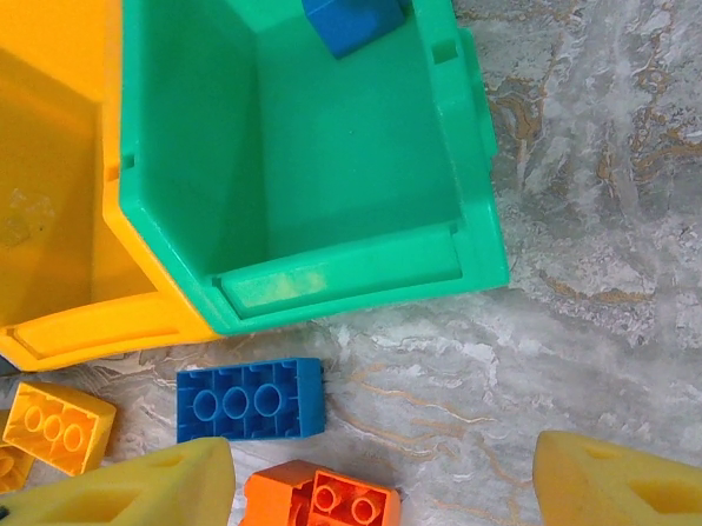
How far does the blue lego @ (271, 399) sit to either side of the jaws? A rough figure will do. left 46 millimetres
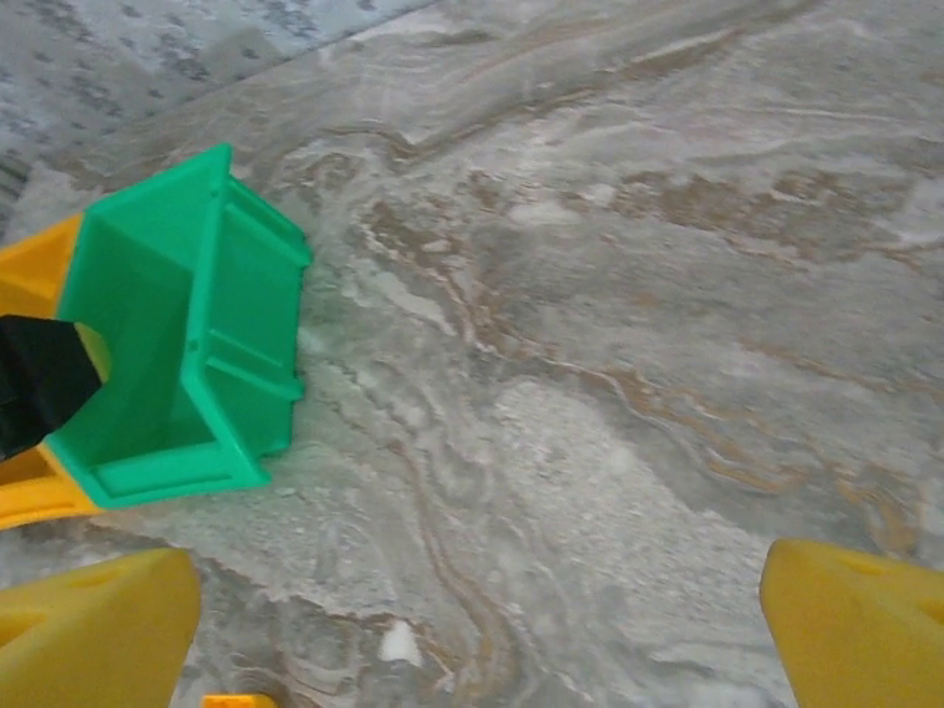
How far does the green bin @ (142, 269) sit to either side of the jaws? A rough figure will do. left 210 millimetres
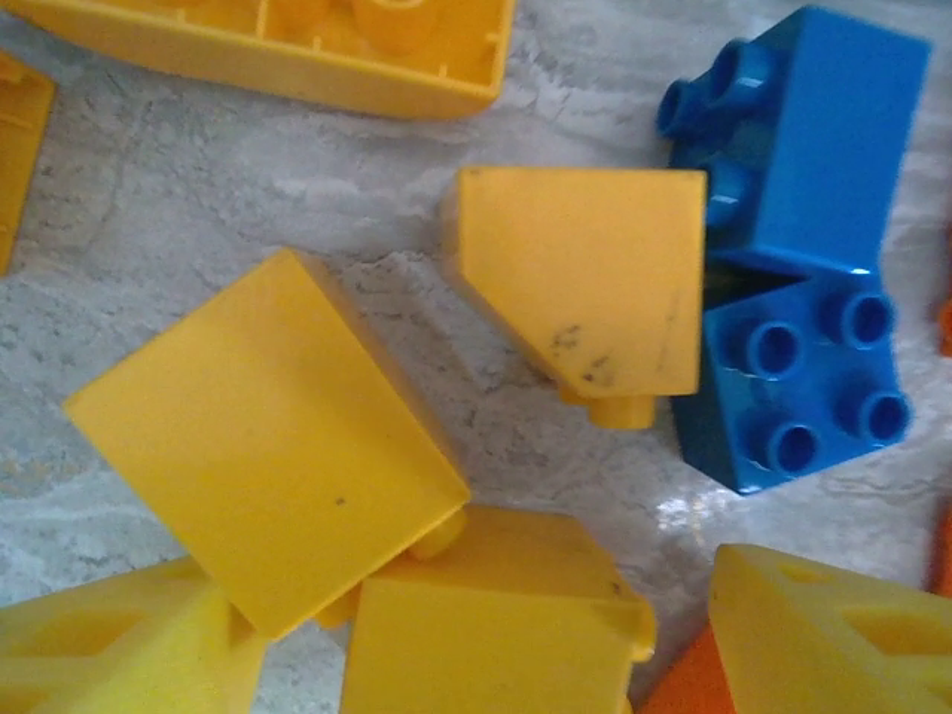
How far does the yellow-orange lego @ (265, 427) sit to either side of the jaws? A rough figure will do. left 27 millimetres
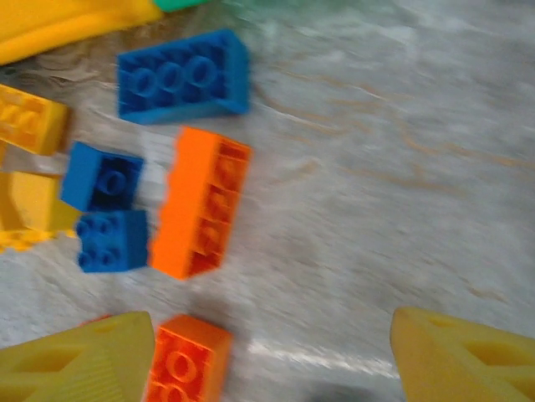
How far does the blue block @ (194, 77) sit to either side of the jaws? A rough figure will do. left 34 millimetres
